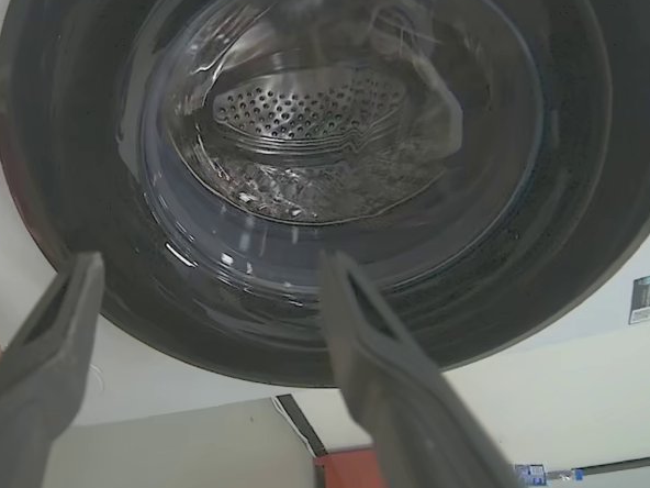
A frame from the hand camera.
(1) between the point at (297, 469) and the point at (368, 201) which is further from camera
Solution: the point at (297, 469)
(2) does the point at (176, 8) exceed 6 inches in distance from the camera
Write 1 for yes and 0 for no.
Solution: 1
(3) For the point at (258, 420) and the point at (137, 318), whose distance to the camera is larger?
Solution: the point at (258, 420)
